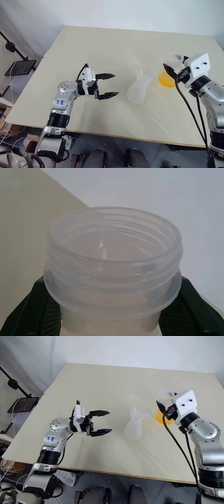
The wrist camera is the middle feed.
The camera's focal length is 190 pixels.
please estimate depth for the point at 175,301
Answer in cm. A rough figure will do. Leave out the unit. 7
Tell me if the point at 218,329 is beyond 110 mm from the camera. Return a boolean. false
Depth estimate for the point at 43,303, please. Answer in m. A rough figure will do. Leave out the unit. 0.06
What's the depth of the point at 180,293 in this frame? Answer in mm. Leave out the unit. 69
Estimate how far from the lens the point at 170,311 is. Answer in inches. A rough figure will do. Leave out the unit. 3
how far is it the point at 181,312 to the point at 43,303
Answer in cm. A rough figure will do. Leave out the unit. 5
